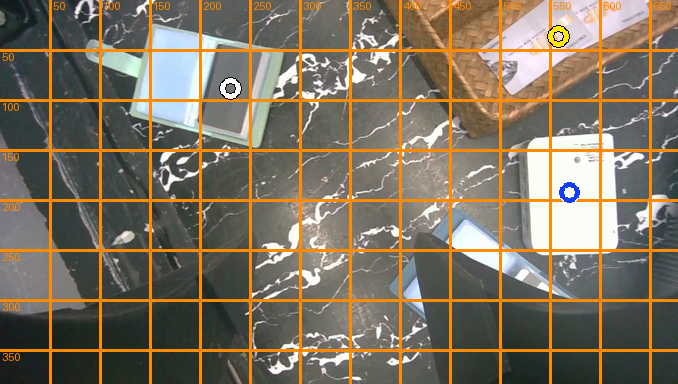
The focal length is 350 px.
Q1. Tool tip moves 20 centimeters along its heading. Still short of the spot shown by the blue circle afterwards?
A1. No.

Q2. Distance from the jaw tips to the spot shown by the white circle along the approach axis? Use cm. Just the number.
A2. 23.2

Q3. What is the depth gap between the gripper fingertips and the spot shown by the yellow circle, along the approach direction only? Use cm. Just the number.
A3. 22.9

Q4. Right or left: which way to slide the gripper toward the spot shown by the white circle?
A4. left

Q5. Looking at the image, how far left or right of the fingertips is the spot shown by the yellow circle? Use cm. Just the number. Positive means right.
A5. +21.3

